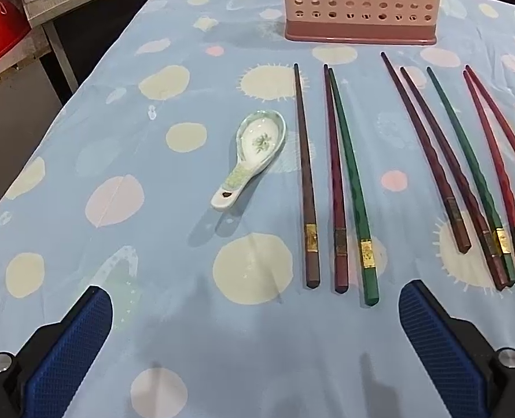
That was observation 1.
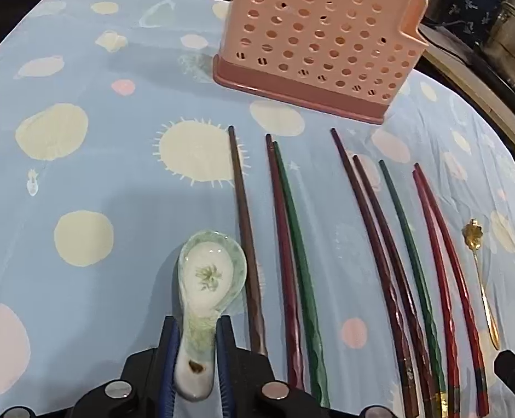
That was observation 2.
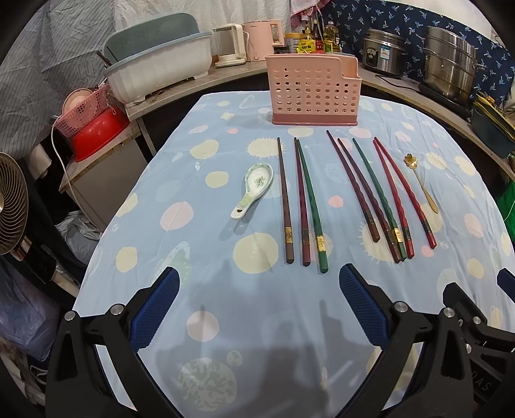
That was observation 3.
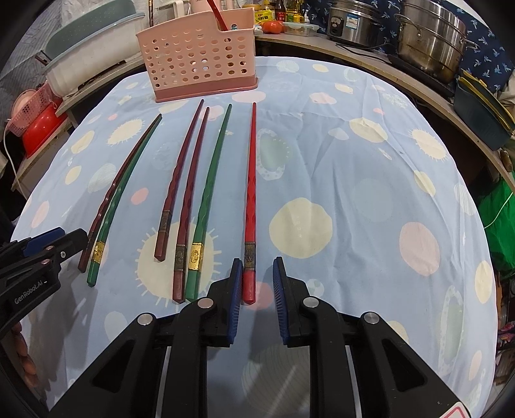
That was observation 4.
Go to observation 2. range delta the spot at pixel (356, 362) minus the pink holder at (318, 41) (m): -0.09
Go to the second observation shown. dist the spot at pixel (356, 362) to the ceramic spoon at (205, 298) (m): 0.10
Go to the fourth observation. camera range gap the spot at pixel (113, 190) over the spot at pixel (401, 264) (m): 0.05
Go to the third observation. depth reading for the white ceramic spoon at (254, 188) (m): 0.26
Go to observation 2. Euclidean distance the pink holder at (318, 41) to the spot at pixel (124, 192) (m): 0.20
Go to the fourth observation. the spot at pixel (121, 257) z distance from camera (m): 0.13
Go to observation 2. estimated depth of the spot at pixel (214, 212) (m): 0.21
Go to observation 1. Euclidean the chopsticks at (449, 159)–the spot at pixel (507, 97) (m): 0.14
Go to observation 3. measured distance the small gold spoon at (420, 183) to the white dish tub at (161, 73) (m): 0.77
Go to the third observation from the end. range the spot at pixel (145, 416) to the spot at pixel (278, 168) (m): 0.20
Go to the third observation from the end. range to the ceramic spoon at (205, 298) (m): 0.15
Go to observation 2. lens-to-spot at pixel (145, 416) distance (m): 0.07
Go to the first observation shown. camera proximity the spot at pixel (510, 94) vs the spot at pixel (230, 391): spot at pixel (230, 391)
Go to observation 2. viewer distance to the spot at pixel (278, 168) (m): 0.25
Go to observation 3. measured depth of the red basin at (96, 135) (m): 0.51
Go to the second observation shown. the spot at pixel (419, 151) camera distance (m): 0.34
